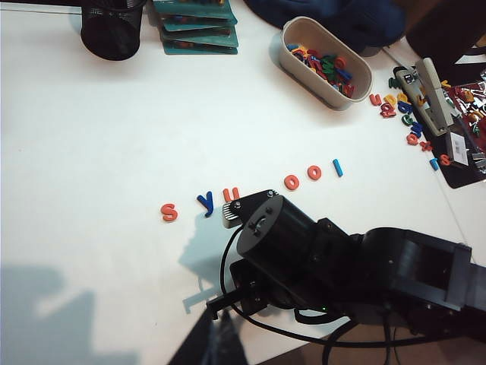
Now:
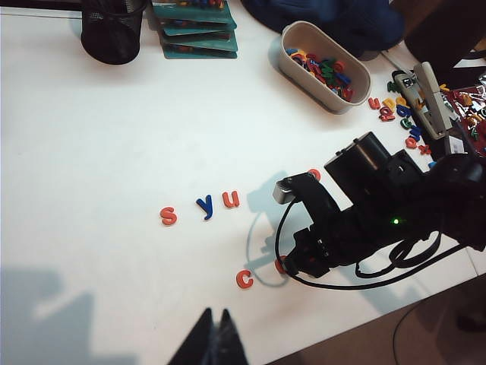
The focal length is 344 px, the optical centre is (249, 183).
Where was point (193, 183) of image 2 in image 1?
[193, 180]
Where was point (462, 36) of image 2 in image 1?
[464, 31]
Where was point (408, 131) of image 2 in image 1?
[410, 127]
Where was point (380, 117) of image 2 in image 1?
[381, 113]
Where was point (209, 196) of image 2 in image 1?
[209, 193]
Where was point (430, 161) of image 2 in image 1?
[432, 157]
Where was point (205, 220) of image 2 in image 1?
[205, 216]
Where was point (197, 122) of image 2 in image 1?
[198, 118]
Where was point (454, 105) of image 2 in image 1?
[455, 101]
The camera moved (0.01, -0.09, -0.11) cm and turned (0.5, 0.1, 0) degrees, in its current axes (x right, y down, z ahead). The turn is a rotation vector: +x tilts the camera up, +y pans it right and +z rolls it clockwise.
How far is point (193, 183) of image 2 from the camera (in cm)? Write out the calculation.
Match in image 1: (193, 180)
Lens distortion: small
Without the rotation = (193, 180) rotated by (-0.5, -0.1, 0) degrees = (192, 183)
Disparity in x = 192 - 193 = -1 px, too small to triangulate
Depth by eye ≈ 49.8 cm
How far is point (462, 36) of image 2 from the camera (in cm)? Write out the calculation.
Match in image 1: (464, 31)
Lens distortion: small
Without the rotation = (464, 31) rotated by (-0.5, -0.1, 0) degrees = (462, 35)
Disparity in y = 35 - 36 = -1 px, too small to triangulate
Depth by eye ≈ 74.3 cm
